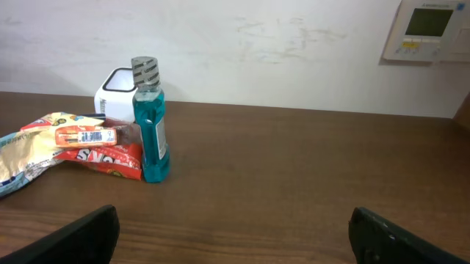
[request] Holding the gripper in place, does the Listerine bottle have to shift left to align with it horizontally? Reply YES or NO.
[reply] NO
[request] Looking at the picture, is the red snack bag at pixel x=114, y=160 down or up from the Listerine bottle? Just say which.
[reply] down
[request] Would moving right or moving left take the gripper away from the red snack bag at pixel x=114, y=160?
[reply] right
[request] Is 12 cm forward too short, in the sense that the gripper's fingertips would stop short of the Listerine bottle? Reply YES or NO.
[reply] YES
